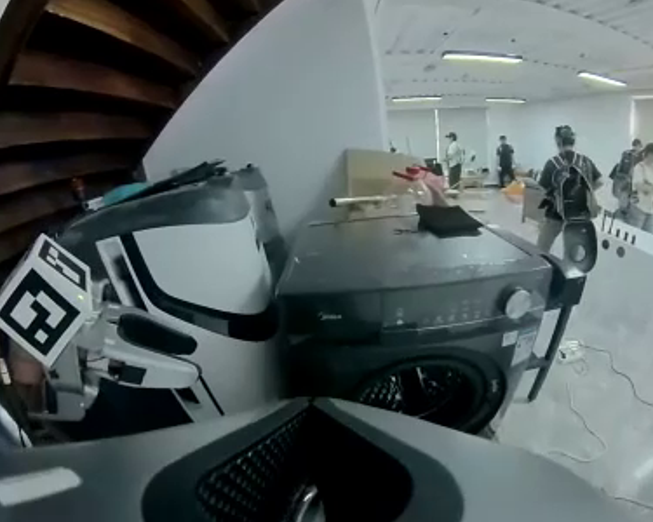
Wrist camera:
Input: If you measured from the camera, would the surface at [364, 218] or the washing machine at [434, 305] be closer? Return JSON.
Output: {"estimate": "washing machine at [434, 305]"}
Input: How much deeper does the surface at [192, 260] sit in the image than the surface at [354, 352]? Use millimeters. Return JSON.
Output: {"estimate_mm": 81}
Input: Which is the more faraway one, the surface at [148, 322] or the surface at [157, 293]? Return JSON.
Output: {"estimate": "surface at [157, 293]"}
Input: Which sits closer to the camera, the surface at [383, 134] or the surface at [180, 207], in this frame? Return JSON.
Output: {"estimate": "surface at [180, 207]"}
